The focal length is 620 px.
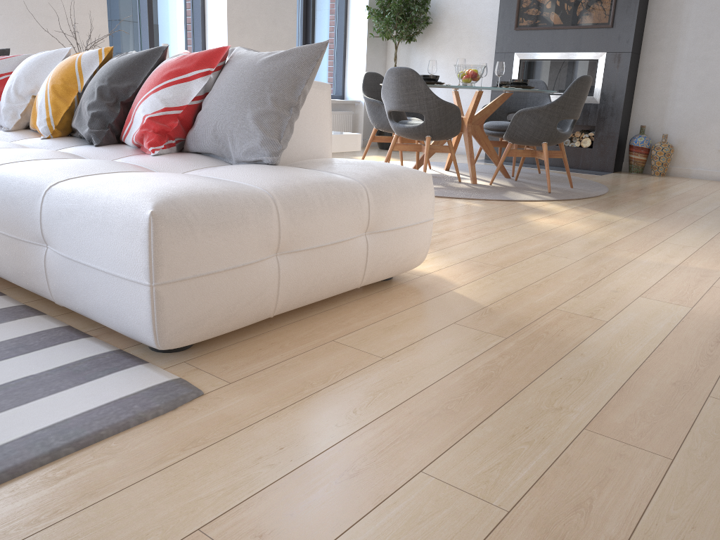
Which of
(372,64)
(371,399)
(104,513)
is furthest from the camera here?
(372,64)

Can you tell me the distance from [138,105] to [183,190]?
3.31 feet

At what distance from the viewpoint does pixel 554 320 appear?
2.02 metres

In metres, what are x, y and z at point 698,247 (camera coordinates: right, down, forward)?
(1.73, -0.11, 3.19)

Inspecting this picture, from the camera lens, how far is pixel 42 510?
1.02 m

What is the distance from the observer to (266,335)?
180cm

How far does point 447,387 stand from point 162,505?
0.73 metres

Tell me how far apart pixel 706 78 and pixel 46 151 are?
20.3ft

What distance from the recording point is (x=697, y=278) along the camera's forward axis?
8.54 ft

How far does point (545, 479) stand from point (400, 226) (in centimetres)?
118

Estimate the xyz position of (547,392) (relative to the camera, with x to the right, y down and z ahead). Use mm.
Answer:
(456, 299, 1518)

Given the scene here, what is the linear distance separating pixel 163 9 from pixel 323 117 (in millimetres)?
4520

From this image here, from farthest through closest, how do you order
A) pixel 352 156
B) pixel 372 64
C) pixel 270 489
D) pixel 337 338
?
1. pixel 372 64
2. pixel 352 156
3. pixel 337 338
4. pixel 270 489

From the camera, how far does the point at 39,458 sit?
1.15 metres

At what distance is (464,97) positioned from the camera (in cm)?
780

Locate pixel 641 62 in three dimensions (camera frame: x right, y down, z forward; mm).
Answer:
(2930, -2155, 6488)

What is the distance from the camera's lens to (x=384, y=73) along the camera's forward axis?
842 cm

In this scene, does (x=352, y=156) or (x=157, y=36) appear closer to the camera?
(x=157, y=36)

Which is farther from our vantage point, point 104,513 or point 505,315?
point 505,315

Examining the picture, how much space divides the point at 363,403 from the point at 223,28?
18.9ft

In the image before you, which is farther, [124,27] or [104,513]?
[124,27]

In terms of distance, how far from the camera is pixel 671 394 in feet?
5.06

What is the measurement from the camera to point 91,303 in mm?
1619
